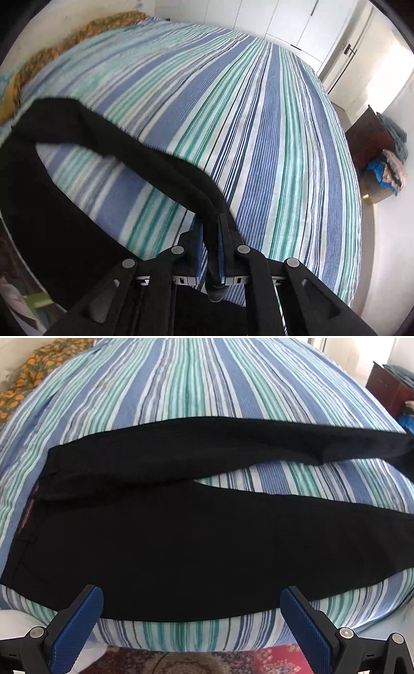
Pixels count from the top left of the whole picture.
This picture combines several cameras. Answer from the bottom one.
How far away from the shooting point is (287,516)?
308 millimetres

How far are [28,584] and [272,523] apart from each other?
0.393 meters

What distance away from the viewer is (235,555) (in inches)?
10.73

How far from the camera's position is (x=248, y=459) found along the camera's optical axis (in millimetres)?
379

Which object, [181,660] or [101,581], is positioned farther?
[181,660]

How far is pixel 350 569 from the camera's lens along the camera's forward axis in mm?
253

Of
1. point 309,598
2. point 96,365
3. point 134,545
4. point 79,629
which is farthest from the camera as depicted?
point 96,365

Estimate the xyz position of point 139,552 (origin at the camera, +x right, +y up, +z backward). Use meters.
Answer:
(-0.091, -0.061, -0.272)

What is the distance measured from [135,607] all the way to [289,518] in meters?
0.251

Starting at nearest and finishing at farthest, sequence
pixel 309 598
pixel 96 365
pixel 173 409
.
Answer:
1. pixel 309 598
2. pixel 173 409
3. pixel 96 365

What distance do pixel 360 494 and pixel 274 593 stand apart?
0.293 metres

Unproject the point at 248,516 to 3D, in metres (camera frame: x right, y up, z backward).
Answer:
(0.060, -0.015, -0.307)

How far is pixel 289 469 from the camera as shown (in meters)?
0.383

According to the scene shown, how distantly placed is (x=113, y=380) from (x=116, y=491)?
0.521m

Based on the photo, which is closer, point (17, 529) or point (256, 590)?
point (256, 590)

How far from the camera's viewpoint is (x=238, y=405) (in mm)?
500

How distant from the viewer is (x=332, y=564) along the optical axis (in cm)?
25.9

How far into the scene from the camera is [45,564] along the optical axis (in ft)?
0.828

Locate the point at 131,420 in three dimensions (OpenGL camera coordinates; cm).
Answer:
(-17.6, 21.0, -46.3)

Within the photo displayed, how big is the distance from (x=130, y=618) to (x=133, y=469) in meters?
0.239

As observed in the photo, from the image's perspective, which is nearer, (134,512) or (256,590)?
(256,590)

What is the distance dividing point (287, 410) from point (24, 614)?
72.1cm

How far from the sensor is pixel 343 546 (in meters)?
0.276
